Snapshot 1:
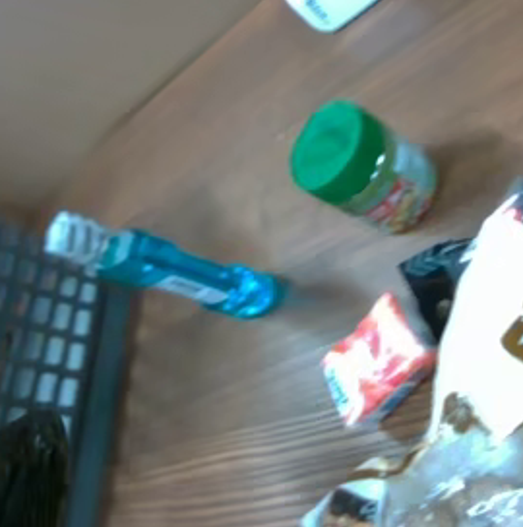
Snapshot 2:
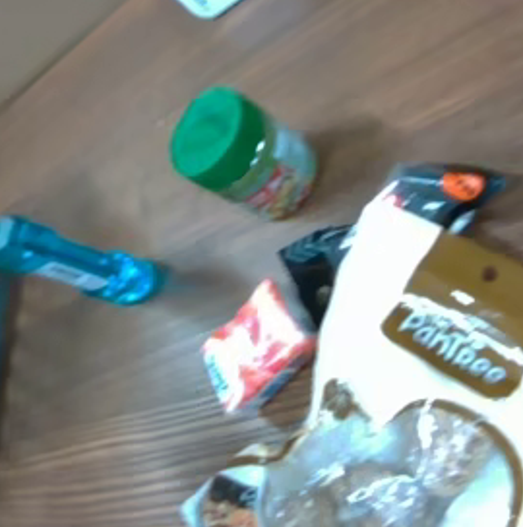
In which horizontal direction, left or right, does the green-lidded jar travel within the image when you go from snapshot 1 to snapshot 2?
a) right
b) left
b)
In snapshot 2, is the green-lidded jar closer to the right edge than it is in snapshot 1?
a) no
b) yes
a)
